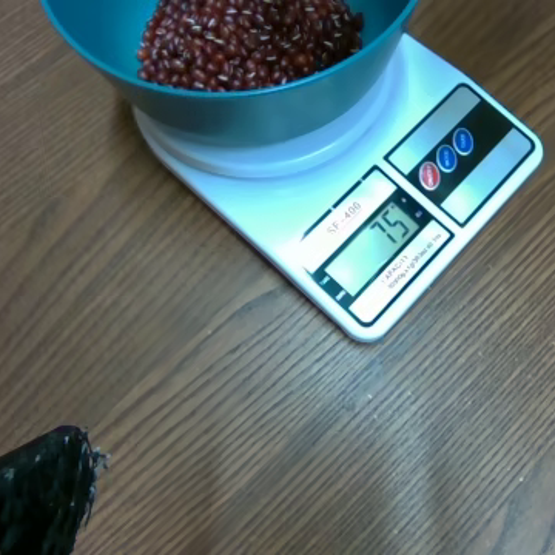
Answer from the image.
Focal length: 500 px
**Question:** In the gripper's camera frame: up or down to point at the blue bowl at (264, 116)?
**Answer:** Up.

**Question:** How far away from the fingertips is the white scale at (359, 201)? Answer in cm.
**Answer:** About 17.9 centimeters.

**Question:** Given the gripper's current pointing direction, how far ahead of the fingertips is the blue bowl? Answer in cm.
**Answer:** About 13.7 centimeters.

